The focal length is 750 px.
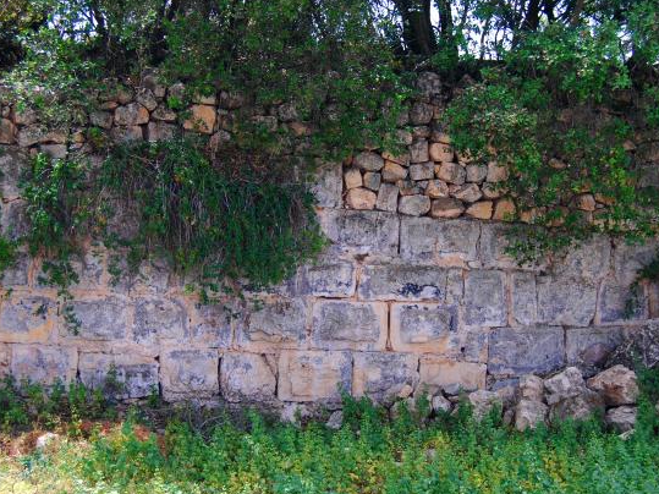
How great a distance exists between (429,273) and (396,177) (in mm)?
771

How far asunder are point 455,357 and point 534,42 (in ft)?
7.89

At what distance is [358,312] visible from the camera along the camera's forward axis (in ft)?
18.6

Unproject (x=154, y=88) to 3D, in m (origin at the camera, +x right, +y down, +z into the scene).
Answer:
(-1.27, -1.15, 5.51)

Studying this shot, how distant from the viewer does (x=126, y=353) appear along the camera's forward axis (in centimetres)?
555

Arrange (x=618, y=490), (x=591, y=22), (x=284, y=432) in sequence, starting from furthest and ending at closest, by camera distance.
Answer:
(x=591, y=22) > (x=284, y=432) > (x=618, y=490)

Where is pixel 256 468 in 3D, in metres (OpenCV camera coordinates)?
(-0.42, 1.28, 4.36)

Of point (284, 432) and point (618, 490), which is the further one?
point (284, 432)

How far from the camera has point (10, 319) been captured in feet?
18.0

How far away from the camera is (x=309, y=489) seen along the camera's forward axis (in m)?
4.06

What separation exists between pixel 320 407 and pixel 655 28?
11.8 feet

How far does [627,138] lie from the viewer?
5.89 m

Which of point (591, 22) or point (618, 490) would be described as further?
point (591, 22)

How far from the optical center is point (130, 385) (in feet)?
18.2

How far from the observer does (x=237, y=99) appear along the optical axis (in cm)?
550

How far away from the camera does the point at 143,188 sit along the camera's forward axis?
5348 millimetres

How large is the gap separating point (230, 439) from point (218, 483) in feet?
2.20

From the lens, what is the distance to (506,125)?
5279 millimetres

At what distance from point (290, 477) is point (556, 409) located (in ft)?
6.88

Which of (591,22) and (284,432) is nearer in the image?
(284,432)

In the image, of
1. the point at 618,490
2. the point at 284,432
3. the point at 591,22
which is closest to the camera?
the point at 618,490

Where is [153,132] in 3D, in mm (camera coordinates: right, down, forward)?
(-1286, -836, 5543)

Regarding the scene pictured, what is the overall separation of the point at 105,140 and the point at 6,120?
27.9 inches
